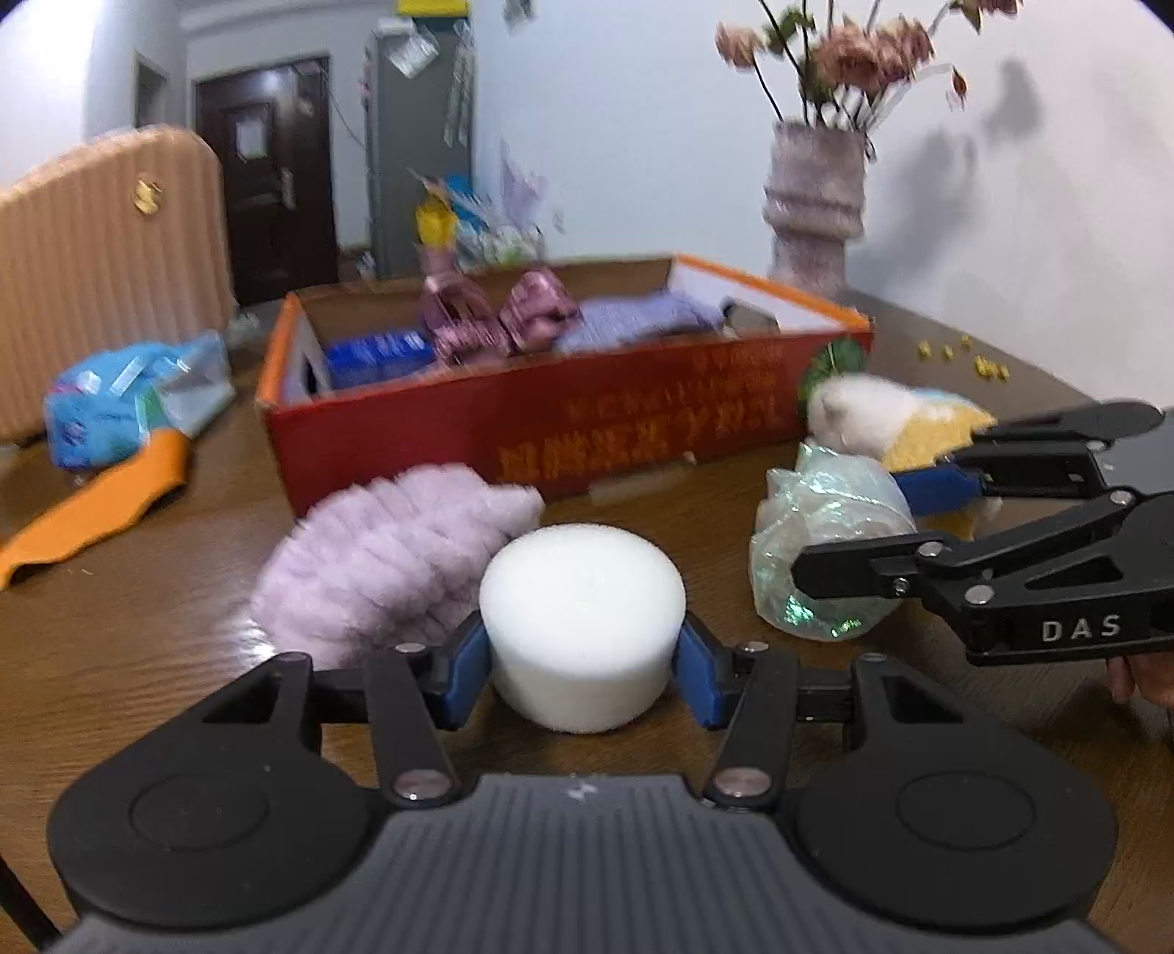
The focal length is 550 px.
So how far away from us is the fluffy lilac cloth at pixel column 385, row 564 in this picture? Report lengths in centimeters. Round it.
approx. 16 centimeters
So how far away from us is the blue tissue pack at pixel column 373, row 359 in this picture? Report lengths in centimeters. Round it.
approx. 35 centimeters
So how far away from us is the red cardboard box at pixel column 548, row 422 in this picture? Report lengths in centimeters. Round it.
approx. 23 centimeters
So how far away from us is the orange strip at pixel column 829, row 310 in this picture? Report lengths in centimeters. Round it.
approx. 32 centimeters
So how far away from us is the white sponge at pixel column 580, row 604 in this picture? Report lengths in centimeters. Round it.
approx. 13 centimeters
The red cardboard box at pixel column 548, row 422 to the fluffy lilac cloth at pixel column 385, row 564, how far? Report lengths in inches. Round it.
approx. 4 inches
